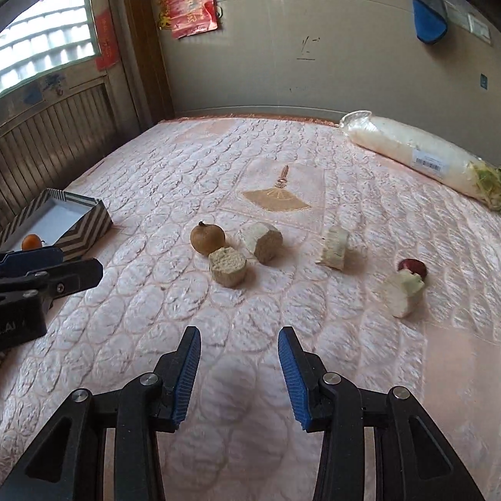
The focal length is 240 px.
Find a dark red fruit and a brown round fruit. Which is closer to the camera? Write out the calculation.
Dark red fruit: at (413, 267), depth: about 14.7 cm
Brown round fruit: at (207, 238), depth: about 18.5 cm
Compare the depths: 14.7 < 18.5
Answer: dark red fruit
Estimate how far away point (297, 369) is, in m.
0.088
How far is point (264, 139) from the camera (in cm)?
36.0
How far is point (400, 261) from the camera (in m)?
0.158
